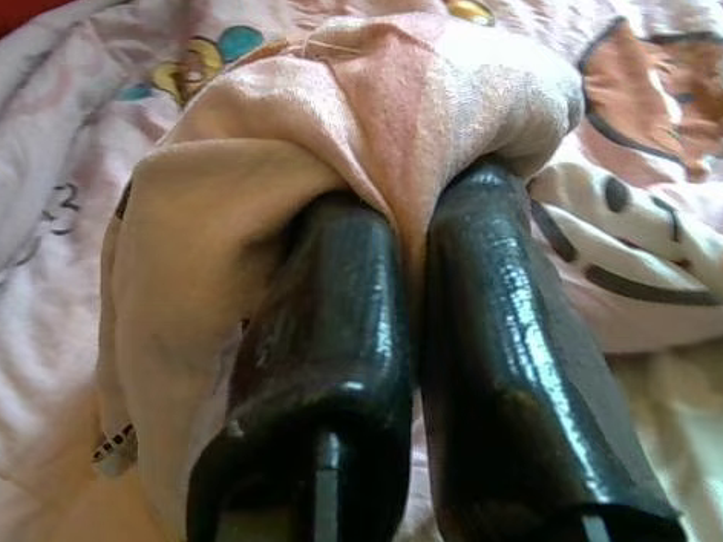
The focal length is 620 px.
Query: Find the distance between the spot at pixel [662, 326] and the pink cartoon-print quilt at pixel [400, 92].
Result: 339mm
Query: What is the true 3D distance from the spot at pixel [454, 196] to the spot at pixel [570, 539]?
Result: 40mm
Query: I need to know which is nearer the camera, the spot at pixel [225, 40] or the spot at pixel [662, 326].
Result: The spot at pixel [662, 326]
